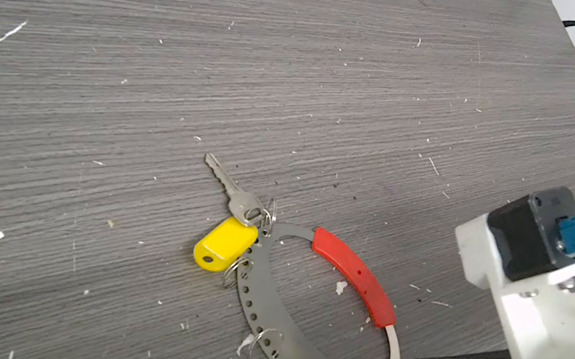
If you measured from the camera, how much farther would the point at <566, 14> be than the point at <56, 233> (cm)?
approximately 46.0cm
For this image, determine the depth of the point at <213, 190>. (Unit: cm)
approximately 29.1cm
How far is it from the point at <197, 86> over to the point at <278, 237> (cm)?
approximately 11.3cm
Can you estimate how far the point at <566, 14> is from the point at <213, 190> (cm)?
approximately 69.2cm
Is the point at <197, 86> out past 60cm from the camera? Reply YES or NO.
NO
Is the distance from the camera to the point at <278, 237> smaller than the distance from the camera to the point at <532, 26>? Reply YES or NO.
YES
In this picture, how far from the camera is the point at <16, 196> (cm)?
approximately 24.5cm
